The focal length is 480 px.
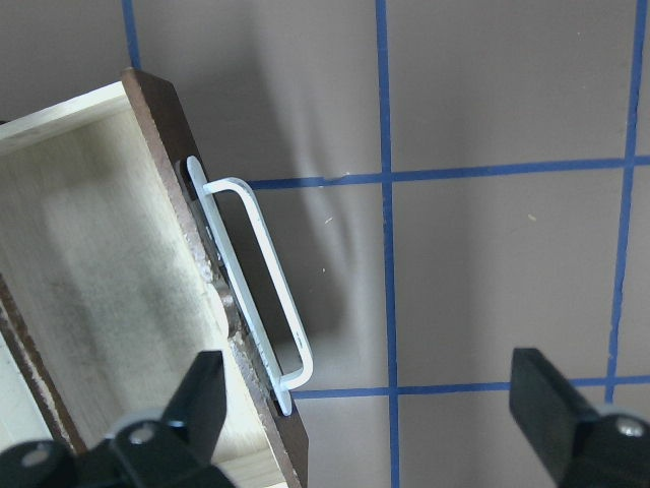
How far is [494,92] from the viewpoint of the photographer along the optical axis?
17.86 inches

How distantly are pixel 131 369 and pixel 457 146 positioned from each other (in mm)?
361

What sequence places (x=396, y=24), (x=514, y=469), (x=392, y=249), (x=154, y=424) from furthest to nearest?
1. (x=514, y=469)
2. (x=392, y=249)
3. (x=396, y=24)
4. (x=154, y=424)

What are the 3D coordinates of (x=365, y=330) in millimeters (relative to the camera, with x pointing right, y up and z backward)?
(35, -96, -514)

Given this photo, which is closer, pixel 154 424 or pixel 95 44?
pixel 154 424

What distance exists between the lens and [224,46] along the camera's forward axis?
450 millimetres

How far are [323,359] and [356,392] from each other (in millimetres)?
55

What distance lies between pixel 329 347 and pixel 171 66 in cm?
32.7

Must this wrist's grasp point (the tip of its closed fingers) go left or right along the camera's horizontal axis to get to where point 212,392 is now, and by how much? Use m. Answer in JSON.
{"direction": "left", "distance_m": 0.044}

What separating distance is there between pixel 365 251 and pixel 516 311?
0.174 m

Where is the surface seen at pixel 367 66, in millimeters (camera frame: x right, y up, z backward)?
(32, 167, -451)

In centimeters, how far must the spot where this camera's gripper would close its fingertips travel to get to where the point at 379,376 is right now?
38.5

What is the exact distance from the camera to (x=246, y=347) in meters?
0.326

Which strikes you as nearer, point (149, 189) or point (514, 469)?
point (149, 189)

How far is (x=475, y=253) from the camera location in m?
0.491

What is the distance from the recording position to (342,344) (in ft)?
1.700

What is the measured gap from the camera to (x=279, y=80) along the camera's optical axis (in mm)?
456

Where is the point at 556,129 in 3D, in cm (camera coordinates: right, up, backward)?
(21.6, 10.9, -46.0)

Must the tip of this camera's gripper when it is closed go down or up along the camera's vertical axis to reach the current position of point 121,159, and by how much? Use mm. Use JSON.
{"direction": "up", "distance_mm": 103}

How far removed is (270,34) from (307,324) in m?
0.294

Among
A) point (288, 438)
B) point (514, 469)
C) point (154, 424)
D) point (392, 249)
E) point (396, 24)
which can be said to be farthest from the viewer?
point (514, 469)

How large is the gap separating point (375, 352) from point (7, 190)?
37.2 centimetres

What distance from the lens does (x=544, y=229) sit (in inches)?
19.02

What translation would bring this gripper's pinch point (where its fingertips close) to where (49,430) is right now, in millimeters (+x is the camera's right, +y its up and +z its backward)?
(-195, -83, -146)

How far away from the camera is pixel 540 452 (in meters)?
0.123

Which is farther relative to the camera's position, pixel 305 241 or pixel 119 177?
pixel 305 241

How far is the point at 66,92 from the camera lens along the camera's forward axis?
46.2 centimetres
